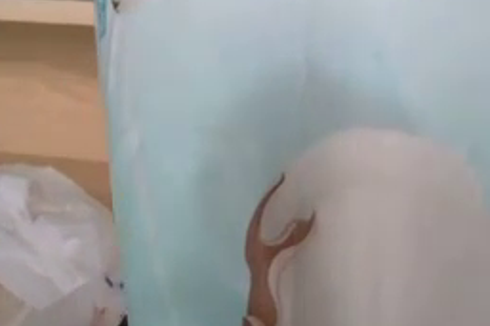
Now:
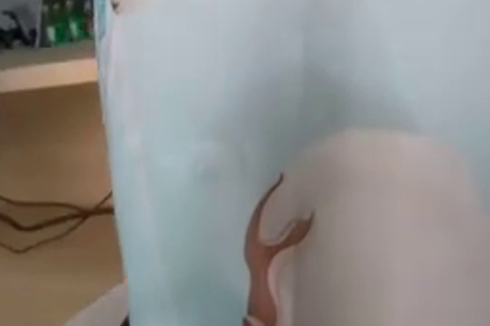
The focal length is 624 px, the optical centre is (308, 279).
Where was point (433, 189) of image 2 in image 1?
moved
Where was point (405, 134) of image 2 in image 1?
moved
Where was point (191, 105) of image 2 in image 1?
moved
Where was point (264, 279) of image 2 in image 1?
moved
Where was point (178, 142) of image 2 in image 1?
moved
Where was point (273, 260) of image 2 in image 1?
moved
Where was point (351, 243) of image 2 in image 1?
moved
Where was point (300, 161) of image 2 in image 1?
moved
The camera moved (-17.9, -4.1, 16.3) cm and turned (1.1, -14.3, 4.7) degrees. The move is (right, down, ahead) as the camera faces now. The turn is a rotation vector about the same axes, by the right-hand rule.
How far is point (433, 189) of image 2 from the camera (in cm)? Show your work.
In image 1: it moved, so can't triangulate
Depth by eye ≈ 7.5 cm
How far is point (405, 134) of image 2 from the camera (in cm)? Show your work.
In image 1: it moved, so can't triangulate
Depth by eye ≈ 7.5 cm
